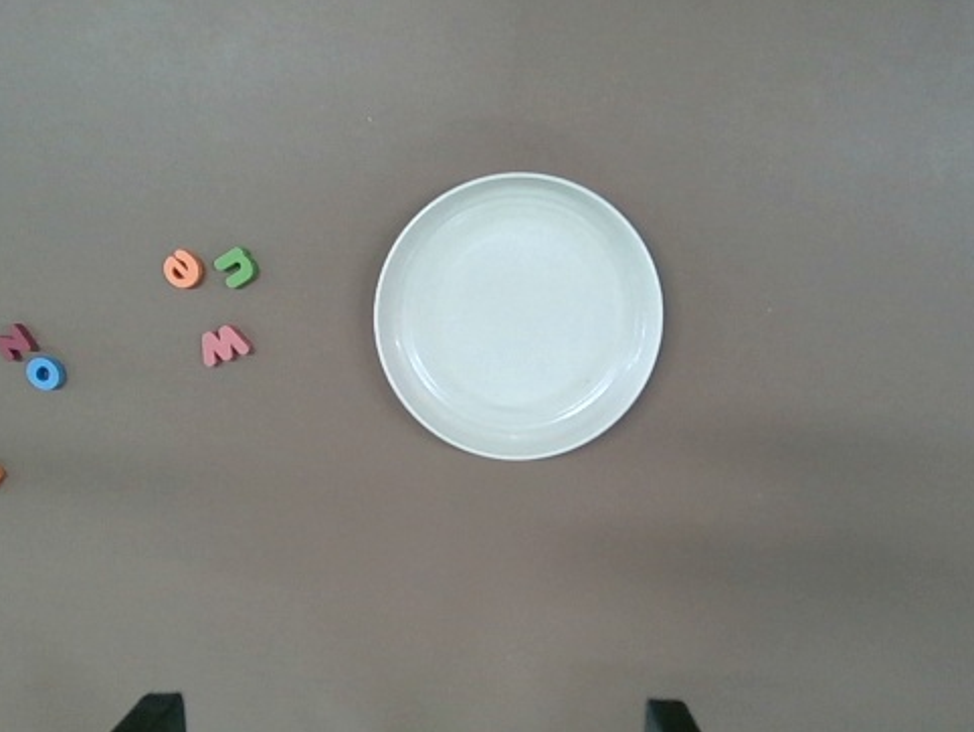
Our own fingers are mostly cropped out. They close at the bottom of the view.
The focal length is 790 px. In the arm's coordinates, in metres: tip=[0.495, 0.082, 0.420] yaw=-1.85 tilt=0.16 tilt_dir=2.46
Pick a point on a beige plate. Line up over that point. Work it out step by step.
Beige plate: at (520, 316)
Spot straight below the gripper: (489, 362)
Error right in the image: about 0.022 m
Error up in the image: about 0.033 m
Image right, in the arm's axes = (cos(yaw), sin(yaw)) = (cos(-1.85), sin(-1.85)) = (-0.276, -0.961)
Image up, in the arm's axes = (-sin(yaw), cos(yaw)) = (0.961, -0.276)
Move = error right * image right + error up * image up = 0.022 * (-0.276, -0.961) + 0.033 * (0.961, -0.276) = (0.026, -0.030) m
Target = tip + move = (0.495, 0.082) + (0.026, -0.030) = (0.521, 0.052) m
Distance to move = sqrt(0.026^2 + (-0.030)^2) = 0.040 m
Lined up before the move (within 0.02 m)? 0.040 >= 0.02, so no
